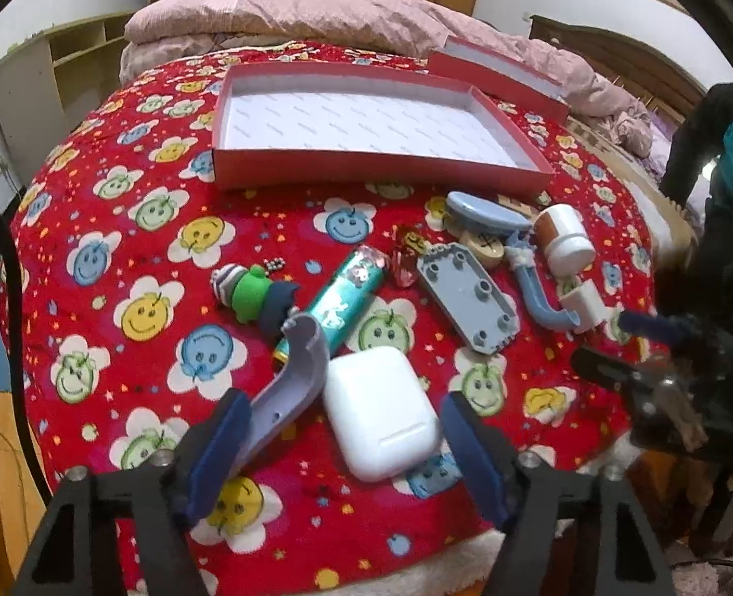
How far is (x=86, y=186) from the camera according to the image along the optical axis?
164 mm

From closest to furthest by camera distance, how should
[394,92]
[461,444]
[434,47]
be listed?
1. [461,444]
2. [394,92]
3. [434,47]

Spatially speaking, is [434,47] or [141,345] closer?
[141,345]

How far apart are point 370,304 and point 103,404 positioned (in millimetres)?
145

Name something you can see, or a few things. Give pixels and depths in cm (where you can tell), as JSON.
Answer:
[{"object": "grey studded plate", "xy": [468, 299], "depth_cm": 17.7}, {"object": "teal tube", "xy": [341, 304], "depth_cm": 15.2}, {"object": "pink quilt", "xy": [305, 12]}, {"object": "shelf", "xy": [44, 70]}, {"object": "white earbud case", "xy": [380, 413], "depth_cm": 12.1}]

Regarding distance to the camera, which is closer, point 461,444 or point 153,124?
point 461,444

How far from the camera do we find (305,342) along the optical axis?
116mm

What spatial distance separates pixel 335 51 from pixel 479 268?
0.565 m

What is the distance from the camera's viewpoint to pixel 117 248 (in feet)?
0.482

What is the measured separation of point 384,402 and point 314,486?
46 mm

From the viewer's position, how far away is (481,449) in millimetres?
80

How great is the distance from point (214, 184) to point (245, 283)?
0.100 meters

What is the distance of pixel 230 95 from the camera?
24.2 centimetres

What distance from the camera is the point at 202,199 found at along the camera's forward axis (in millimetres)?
182

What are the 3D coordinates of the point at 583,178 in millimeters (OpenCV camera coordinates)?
(289, -159, 329)

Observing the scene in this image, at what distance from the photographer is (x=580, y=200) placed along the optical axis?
0.290 metres

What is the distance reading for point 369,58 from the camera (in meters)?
0.501

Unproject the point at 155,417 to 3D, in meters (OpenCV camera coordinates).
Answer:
(-0.093, 0.053, 0.112)
